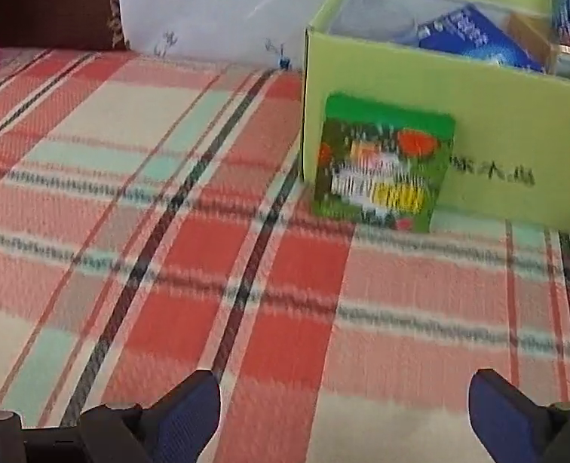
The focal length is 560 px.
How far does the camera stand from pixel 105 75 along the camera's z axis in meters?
0.40

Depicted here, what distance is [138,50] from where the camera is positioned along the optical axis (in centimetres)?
44.4

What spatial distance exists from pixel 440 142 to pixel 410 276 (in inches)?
2.49

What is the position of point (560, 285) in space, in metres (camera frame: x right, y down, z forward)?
(0.136, 0.027, 0.253)

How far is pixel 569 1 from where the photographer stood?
0.975 feet

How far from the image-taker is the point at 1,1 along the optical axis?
1.435 ft

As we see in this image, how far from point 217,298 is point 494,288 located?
0.421 feet

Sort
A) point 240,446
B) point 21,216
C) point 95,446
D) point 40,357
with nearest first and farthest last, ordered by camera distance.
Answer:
1. point 95,446
2. point 240,446
3. point 40,357
4. point 21,216

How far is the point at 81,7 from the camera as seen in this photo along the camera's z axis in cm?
42.7

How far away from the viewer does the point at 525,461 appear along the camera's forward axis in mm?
98

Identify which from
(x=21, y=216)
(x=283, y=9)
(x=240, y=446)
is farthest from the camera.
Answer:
(x=283, y=9)

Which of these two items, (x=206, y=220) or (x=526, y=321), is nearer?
(x=526, y=321)

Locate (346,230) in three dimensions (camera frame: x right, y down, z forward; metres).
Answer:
(0.030, -0.001, 0.278)

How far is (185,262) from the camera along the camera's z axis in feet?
0.85

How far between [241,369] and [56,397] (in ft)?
0.25

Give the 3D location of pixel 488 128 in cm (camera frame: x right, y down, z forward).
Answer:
(9.6, -4.9, 25.0)

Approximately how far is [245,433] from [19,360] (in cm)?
10.2

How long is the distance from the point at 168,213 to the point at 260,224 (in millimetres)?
48

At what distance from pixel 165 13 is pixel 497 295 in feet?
1.08

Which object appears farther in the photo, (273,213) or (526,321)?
(273,213)

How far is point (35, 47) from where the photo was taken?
1.513 ft

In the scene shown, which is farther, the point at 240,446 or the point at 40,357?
the point at 40,357

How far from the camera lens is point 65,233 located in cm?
27.1
